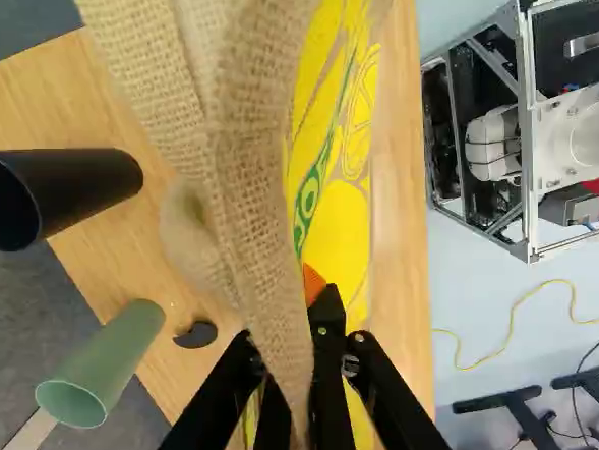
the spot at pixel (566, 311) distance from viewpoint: 49.8 inches.
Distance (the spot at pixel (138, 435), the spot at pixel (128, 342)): 12.7 inches.
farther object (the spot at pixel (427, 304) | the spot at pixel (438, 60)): The spot at pixel (438, 60).
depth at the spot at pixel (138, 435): 19.3 inches.
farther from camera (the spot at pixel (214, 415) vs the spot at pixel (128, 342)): The spot at pixel (128, 342).
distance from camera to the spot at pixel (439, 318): 50.0 inches.
